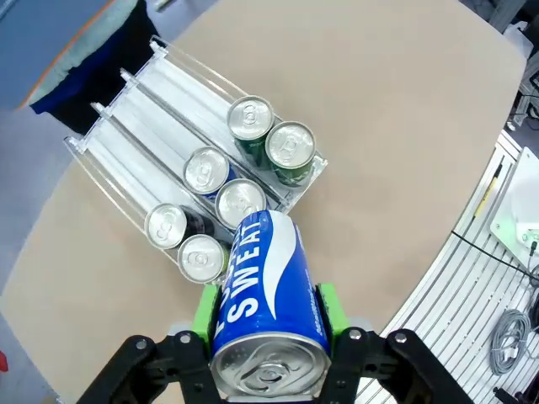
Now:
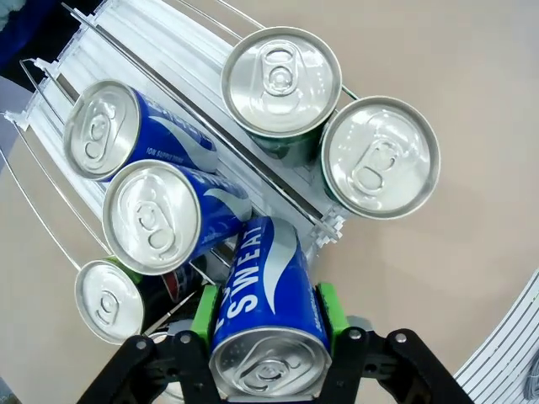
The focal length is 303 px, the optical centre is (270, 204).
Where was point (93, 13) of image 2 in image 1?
[135, 75]
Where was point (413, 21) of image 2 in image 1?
[340, 77]
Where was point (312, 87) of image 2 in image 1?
[262, 119]
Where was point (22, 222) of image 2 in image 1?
[77, 217]
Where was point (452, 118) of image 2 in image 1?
[365, 135]
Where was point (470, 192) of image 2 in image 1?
[381, 180]
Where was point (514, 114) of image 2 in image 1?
[415, 127]
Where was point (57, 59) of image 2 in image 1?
[110, 105]
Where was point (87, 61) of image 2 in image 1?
[132, 108]
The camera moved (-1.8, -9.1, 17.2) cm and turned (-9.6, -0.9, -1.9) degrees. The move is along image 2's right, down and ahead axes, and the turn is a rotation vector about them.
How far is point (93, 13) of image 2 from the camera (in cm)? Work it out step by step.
Match in image 1: (135, 75)
Lens distortion: too large to triangulate
Depth by eye ≈ 27.0 cm
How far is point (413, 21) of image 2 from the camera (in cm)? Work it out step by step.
Match in image 1: (340, 77)
Lens distortion: too large to triangulate
Depth by eye ≈ 24.5 cm
